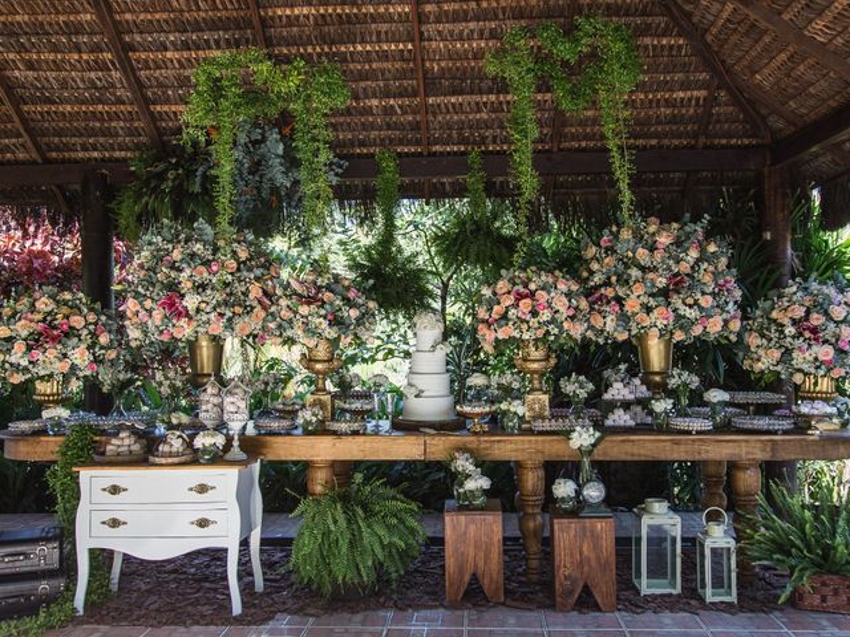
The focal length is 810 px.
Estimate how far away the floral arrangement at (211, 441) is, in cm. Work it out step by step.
Endpoints: (193, 440), (226, 441)
Real size ≈ 19.4 cm
Size in the image = √((226 − 193)² + (441 − 440)²) = 33 px
Distance from the camera = focal length × real size ÷ size in the image = 810 × 19.4 ÷ 33 = 476.2 cm
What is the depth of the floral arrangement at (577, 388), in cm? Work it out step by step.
Endpoints: (563, 377), (586, 401)
Real size ≈ 22.9 cm
Size in the image = √((586 − 563)² + (401 − 377)²) = 33 px
Distance from the camera = focal length × real size ÷ size in the image = 810 × 22.9 ÷ 33 = 562.1 cm
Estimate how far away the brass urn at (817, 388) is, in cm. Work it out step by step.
Endpoints: (797, 387), (836, 389)
Real size ≈ 25.9 cm
Size in the image = √((836 − 797)² + (389 − 387)²) = 39 px
Distance from the camera = focal length × real size ÷ size in the image = 810 × 25.9 ÷ 39 = 537.9 cm
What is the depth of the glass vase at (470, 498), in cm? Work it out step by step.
Endpoints: (455, 498), (487, 498)
Real size ≈ 19.6 cm
Size in the image = 487 − 455 = 32 px
Distance from the camera = focal length × real size ÷ size in the image = 810 × 19.6 ÷ 32 = 496.1 cm
